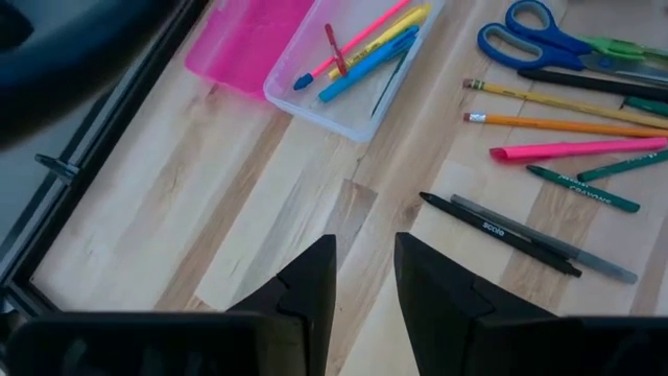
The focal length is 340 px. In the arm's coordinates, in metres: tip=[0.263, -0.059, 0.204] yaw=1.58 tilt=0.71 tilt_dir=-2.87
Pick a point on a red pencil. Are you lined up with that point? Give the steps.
Red pencil: pixel (328, 26)
Spot straight below the gripper: (399, 286)
Offset right in the image ≈ -0.065 m
Offset up in the image ≈ 0.299 m
Image right, in the arm's axes = (cos(yaw), sin(yaw)) = (cos(1.58), sin(1.58)) = (-0.009, 1.000)
Image up, in the arm's axes = (-sin(yaw), cos(yaw)) = (-1.000, -0.009)
Move = offset right * image right + offset up * image up = -0.065 * (-0.009, 1.000) + 0.299 * (-1.000, -0.009) = (-0.298, -0.068) m
New position = tip + move = (0.263, -0.059) + (-0.298, -0.068) = (-0.035, -0.127) m
Length of the move = sqrt((-0.298)^2 + (-0.068)^2) = 0.306 m
Lined up (within 0.02 m)? 0.306 >= 0.02, so no
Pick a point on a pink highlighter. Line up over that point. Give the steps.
Pink highlighter: pixel (565, 149)
Spot straight below the gripper: (399, 286)
Offset right in the image ≈ 0.153 m
Offset up in the image ≈ 0.115 m
Image right, in the arm's axes = (cos(yaw), sin(yaw)) = (cos(1.58), sin(1.58)) = (-0.009, 1.000)
Image up, in the arm's axes = (-sin(yaw), cos(yaw)) = (-1.000, -0.009)
Move = offset right * image right + offset up * image up = 0.153 * (-0.009, 1.000) + 0.115 * (-1.000, -0.009) = (-0.116, 0.152) m
New position = tip + move = (0.263, -0.059) + (-0.116, 0.152) = (0.147, 0.093) m
Length of the move = sqrt((-0.116)^2 + 0.152^2) = 0.191 m
Already lined up (within 0.02 m)? 0.191 >= 0.02, so no
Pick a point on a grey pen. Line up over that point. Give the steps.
Grey pen: pixel (590, 260)
Spot straight below the gripper: (399, 286)
Offset right in the image ≈ 0.156 m
Offset up in the image ≈ 0.018 m
Image right, in the arm's axes = (cos(yaw), sin(yaw)) = (cos(1.58), sin(1.58)) = (-0.009, 1.000)
Image up, in the arm's axes = (-sin(yaw), cos(yaw)) = (-1.000, -0.009)
Move = offset right * image right + offset up * image up = 0.156 * (-0.009, 1.000) + 0.018 * (-1.000, -0.009) = (-0.019, 0.156) m
New position = tip + move = (0.263, -0.059) + (-0.019, 0.156) = (0.244, 0.097) m
Length of the move = sqrt((-0.019)^2 + 0.156^2) = 0.157 m
Already lined up (within 0.02 m)? 0.157 >= 0.02, so no
